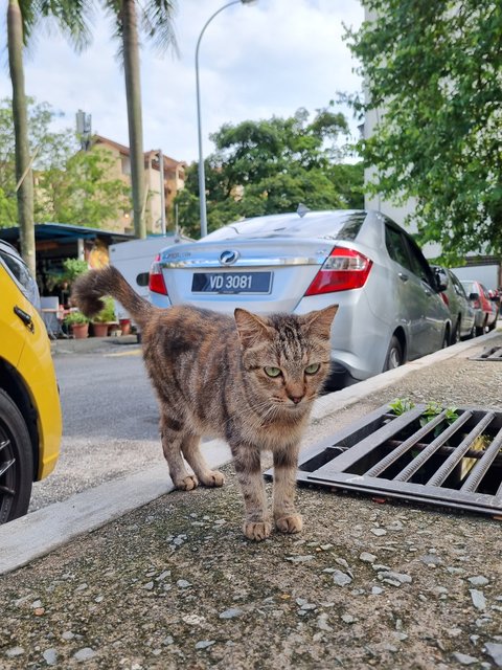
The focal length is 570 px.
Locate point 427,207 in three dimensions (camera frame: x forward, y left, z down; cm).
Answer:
(1161, -358, -258)

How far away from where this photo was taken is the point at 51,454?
2.84 m

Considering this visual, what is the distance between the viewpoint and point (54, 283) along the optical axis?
68.3ft

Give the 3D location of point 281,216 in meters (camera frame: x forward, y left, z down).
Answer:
(5.74, -0.31, -1.19)

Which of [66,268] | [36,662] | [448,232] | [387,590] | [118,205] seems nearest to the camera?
[36,662]

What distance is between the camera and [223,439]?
2.61 metres

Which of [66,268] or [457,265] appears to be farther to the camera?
[66,268]

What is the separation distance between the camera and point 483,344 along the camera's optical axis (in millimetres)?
8828

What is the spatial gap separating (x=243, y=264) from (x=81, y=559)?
9.66 feet

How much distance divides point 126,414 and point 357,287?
9.16 ft

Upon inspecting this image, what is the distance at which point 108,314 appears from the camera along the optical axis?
18484 millimetres

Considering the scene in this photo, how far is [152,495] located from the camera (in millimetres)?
2668

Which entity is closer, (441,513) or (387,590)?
(387,590)

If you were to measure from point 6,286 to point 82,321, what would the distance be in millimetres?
15985

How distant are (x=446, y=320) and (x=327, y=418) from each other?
4749 mm

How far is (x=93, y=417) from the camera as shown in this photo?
5.78m

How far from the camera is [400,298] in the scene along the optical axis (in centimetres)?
546

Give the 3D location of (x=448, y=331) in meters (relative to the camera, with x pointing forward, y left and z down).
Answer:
(8.82, -3.04, -0.06)

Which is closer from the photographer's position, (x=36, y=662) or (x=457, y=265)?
(x=36, y=662)

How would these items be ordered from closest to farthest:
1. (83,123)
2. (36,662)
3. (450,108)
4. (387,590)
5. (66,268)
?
(36,662) < (387,590) < (450,108) < (66,268) < (83,123)

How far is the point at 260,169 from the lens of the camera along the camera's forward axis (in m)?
34.4

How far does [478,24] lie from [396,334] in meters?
6.58

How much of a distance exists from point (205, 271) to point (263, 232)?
651mm
